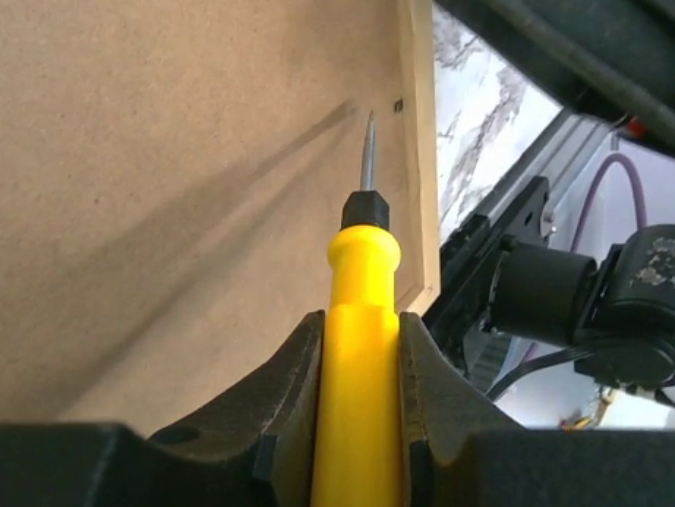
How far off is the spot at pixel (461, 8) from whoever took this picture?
Approx. 17.9cm.

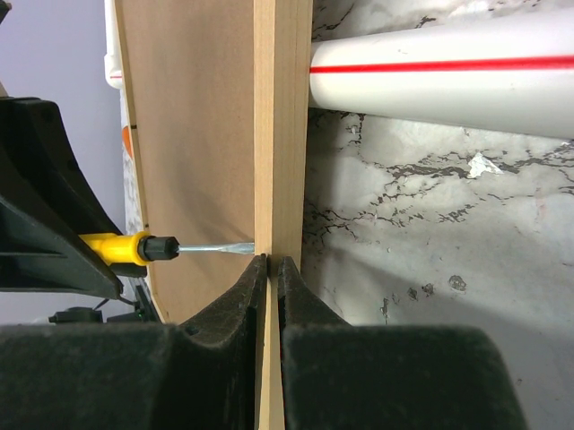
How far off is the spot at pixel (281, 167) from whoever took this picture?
Approx. 13.6cm.

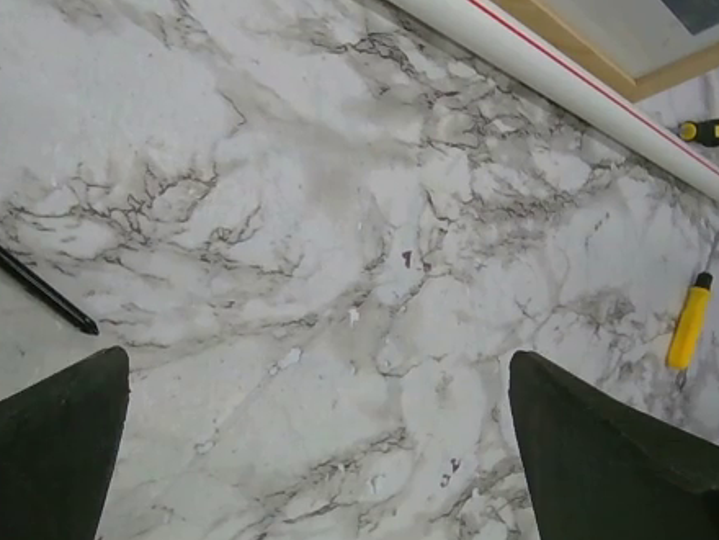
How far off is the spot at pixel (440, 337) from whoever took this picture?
Approx. 36.3cm.

